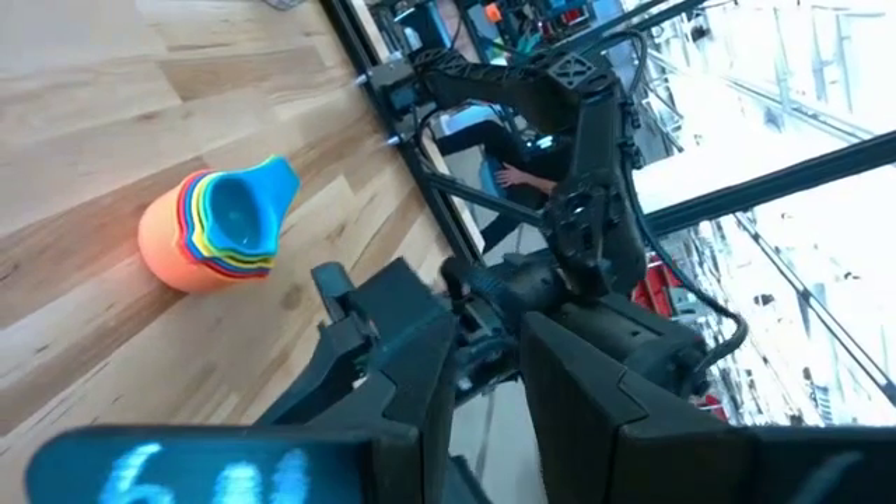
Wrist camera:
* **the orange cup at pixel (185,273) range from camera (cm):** 31
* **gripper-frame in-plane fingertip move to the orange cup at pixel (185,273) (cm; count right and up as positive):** (-19, -6)
